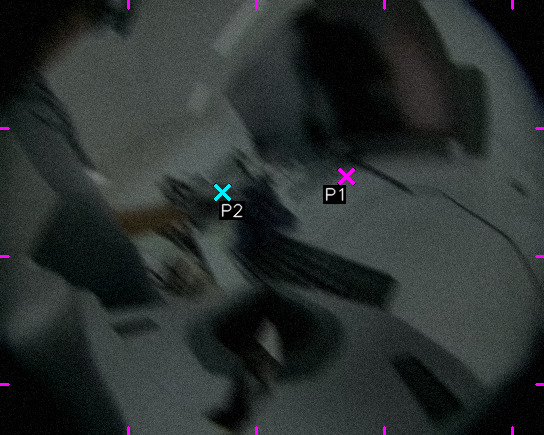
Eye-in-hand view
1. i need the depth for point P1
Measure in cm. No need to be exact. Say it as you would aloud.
thirty-seven centimetres
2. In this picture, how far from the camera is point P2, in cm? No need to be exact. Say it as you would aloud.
twenty-nine centimetres
